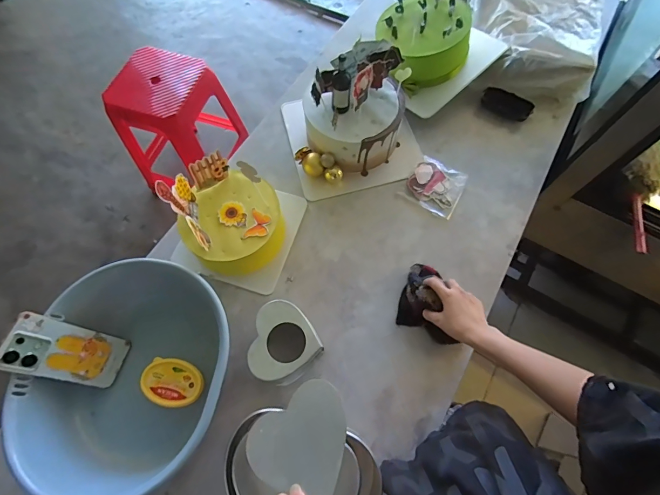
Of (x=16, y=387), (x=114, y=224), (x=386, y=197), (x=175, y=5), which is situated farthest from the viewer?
(x=175, y=5)

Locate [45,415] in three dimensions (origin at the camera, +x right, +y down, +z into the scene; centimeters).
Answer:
(-41.5, 24.4, 52.8)

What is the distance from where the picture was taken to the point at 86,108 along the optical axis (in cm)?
164.4

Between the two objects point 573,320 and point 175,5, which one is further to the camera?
point 175,5

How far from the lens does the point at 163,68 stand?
1117 mm

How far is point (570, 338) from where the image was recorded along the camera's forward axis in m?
1.216

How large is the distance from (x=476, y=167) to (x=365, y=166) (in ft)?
0.775

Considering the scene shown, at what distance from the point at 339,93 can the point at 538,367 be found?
519 mm

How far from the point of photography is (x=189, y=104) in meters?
1.084

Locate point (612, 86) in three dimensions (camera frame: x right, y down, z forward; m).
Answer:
(0.601, -0.343, 0.742)

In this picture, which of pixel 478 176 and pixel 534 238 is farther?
pixel 534 238

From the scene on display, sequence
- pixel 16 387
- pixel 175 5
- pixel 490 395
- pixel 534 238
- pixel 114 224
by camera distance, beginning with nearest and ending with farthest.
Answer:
pixel 16 387 → pixel 534 238 → pixel 490 395 → pixel 114 224 → pixel 175 5

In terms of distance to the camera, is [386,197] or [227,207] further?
[386,197]

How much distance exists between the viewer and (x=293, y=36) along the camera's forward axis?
71.15 inches

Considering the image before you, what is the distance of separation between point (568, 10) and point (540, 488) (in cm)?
95.3

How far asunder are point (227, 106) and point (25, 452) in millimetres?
1124

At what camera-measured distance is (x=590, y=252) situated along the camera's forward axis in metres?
0.876

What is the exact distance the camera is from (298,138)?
2.532 feet

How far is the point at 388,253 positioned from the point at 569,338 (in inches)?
36.55

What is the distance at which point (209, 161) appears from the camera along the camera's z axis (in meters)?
0.597

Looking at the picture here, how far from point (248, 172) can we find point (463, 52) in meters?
0.553

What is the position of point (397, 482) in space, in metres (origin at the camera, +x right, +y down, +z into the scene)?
(0.084, 0.290, 0.456)

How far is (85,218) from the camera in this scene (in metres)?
1.506
